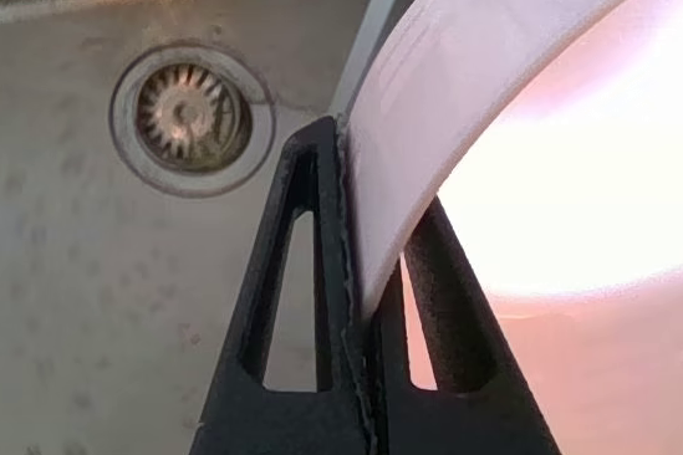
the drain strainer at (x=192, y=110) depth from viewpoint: 583 mm
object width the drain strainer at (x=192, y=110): 115 mm
